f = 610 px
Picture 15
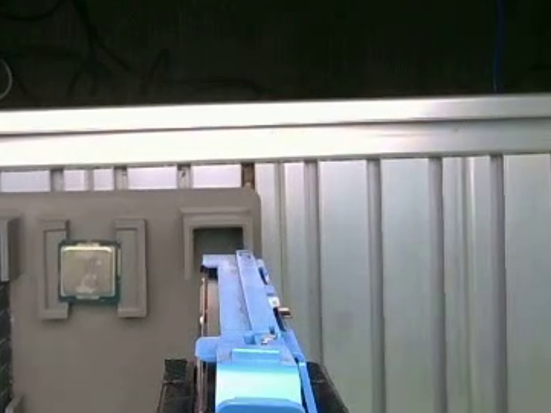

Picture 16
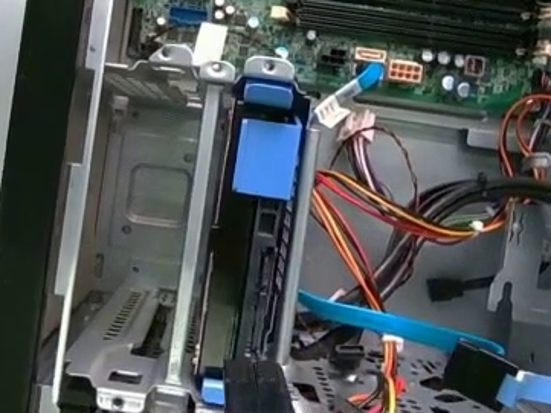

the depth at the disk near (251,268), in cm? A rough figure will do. 22 centimetres
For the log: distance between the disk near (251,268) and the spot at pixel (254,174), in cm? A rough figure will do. 3 centimetres
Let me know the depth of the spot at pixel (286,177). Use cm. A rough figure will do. 21 centimetres
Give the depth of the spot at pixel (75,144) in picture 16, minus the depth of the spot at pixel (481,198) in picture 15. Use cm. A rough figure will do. -21 centimetres
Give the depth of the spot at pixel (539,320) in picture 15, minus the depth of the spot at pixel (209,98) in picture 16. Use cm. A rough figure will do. 21 centimetres
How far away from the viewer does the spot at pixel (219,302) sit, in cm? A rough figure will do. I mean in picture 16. 22 centimetres
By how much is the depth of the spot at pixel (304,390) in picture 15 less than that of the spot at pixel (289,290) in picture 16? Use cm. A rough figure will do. 9 centimetres
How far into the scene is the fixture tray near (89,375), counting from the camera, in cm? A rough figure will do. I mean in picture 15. 37 centimetres
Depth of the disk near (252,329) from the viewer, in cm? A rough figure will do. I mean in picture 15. 17 centimetres
